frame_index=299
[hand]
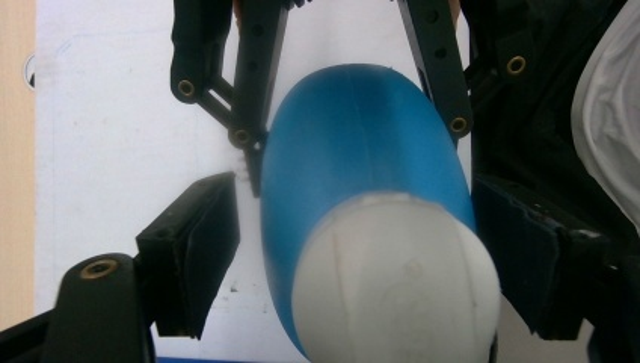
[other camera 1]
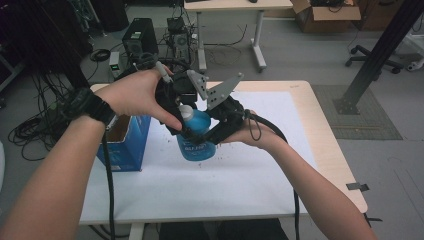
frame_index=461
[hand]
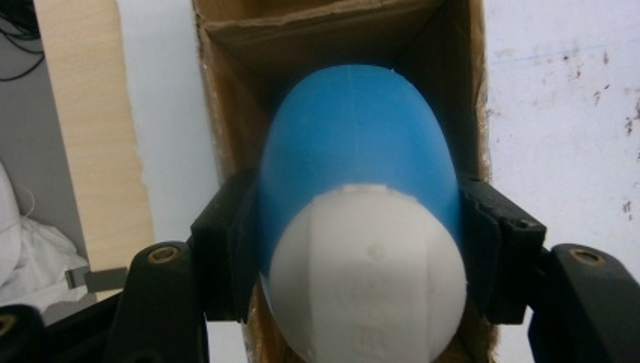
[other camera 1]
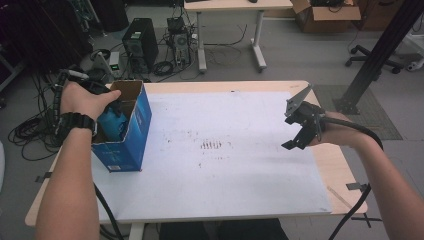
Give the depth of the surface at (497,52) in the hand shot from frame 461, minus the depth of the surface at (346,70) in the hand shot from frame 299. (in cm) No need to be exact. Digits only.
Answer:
18
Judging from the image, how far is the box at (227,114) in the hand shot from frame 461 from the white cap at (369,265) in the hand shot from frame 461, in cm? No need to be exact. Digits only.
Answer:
9
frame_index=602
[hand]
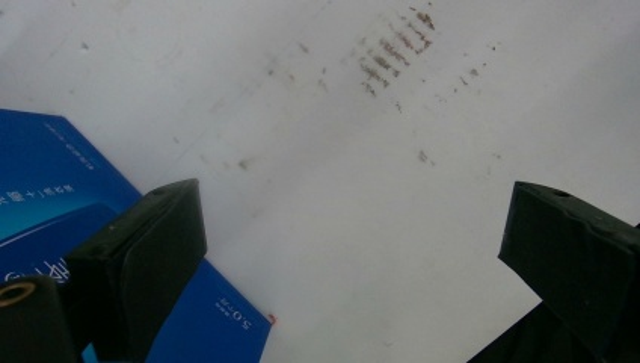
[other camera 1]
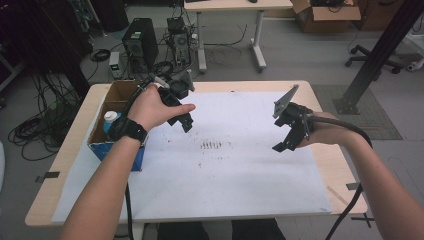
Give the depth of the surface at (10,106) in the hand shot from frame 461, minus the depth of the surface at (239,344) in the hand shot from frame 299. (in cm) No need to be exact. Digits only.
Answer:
64
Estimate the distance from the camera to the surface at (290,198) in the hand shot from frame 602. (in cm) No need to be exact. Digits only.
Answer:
27
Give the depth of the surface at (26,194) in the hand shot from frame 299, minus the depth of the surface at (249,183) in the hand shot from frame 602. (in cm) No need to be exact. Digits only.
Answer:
14
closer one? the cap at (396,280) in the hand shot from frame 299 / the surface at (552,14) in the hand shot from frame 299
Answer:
cap at (396,280) in the hand shot from frame 299
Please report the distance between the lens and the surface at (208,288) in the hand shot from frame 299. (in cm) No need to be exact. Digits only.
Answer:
10
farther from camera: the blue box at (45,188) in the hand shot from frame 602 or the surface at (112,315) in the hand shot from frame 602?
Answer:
blue box at (45,188) in the hand shot from frame 602
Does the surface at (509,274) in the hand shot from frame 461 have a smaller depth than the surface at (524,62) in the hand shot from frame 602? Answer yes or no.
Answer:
Yes
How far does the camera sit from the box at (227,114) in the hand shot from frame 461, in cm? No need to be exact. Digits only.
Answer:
13
